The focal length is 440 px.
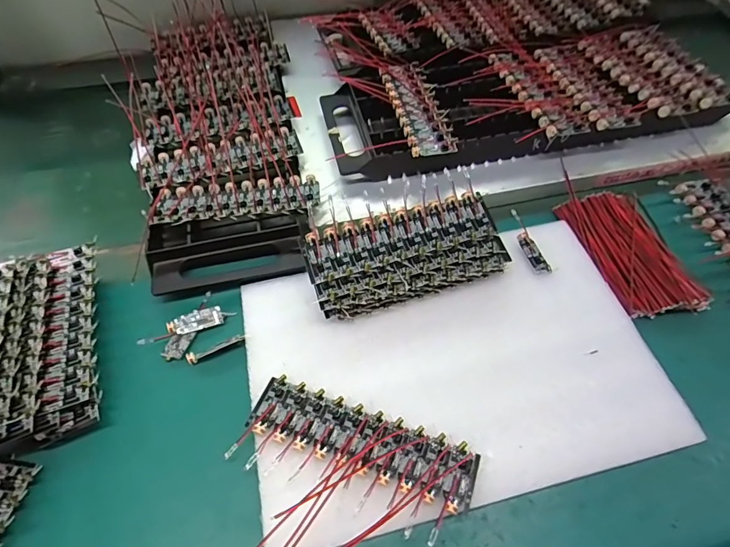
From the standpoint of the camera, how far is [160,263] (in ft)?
1.308

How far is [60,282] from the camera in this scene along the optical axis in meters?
0.383

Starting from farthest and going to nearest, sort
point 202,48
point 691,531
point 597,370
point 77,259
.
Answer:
1. point 202,48
2. point 77,259
3. point 597,370
4. point 691,531

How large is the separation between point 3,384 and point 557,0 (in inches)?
29.57

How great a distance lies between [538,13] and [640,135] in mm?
235

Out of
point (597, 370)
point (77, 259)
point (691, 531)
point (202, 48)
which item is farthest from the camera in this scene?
point (202, 48)

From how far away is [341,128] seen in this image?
1.699 feet

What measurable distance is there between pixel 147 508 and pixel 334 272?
21.5 cm

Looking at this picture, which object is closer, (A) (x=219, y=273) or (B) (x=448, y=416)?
(B) (x=448, y=416)

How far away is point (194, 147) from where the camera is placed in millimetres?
473

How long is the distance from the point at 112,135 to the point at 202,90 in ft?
0.458

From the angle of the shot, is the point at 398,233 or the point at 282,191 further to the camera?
the point at 282,191

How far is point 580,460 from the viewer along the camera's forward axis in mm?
301

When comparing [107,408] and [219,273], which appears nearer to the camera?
[107,408]

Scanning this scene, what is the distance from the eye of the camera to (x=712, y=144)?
1.587ft

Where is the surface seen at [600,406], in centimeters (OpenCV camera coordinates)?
(17.9, 10.1, 32.3)

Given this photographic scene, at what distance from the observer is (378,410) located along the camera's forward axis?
0.319m

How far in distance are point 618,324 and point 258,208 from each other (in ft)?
1.094

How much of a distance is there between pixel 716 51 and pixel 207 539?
1019mm

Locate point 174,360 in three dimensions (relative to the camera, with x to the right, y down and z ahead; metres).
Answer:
(-0.156, 0.072, 0.361)

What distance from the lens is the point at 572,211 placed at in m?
0.434

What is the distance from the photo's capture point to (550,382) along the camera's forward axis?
0.335m

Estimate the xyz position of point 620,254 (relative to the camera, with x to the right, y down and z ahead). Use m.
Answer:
(0.239, -0.018, 0.402)
